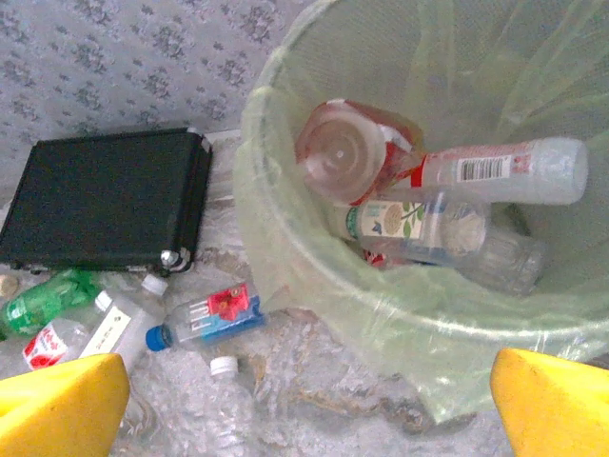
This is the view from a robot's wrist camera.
If I rotate the picture 270 degrees clockwise, is the gripper below or above the blue cap seen at 157,335?
1) below
2) above
=> 2) above
Suppose the photo fades out column by column, beginning on the left. Is the bagged bin seen at 496,71 gone before the middle of the picture?
1) no
2) yes
=> 1) no
Which way does the bagged bin seen at 496,71 travel if it's shoved inward, toward the photo's middle, left or right?
1) right
2) left
=> 2) left
Which vertical edge of the picture, right or left, is nearest to the blue cap seen at 157,335?
1) right
2) left
=> 2) left
